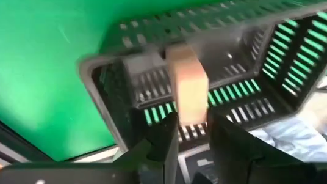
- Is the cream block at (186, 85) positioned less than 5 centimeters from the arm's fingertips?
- yes
